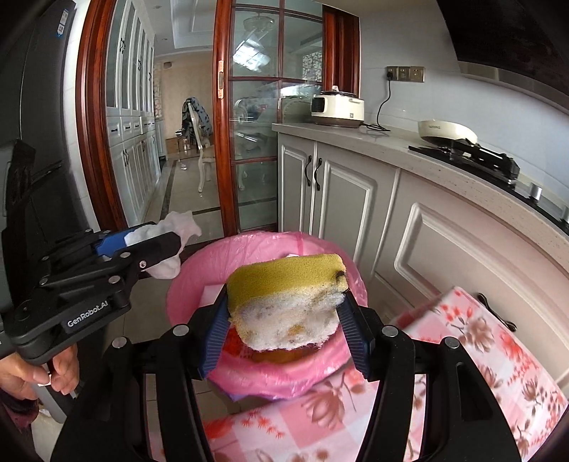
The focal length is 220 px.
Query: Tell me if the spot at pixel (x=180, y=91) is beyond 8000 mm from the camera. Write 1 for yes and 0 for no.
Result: 0
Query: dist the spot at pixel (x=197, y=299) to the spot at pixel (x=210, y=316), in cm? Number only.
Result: 24.0
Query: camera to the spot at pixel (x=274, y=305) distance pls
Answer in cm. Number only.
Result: 10.2
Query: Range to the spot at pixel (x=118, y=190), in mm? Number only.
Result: 1154
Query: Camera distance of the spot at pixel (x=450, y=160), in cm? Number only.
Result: 42.5
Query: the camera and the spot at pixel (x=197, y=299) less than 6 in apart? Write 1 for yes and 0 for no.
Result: 0
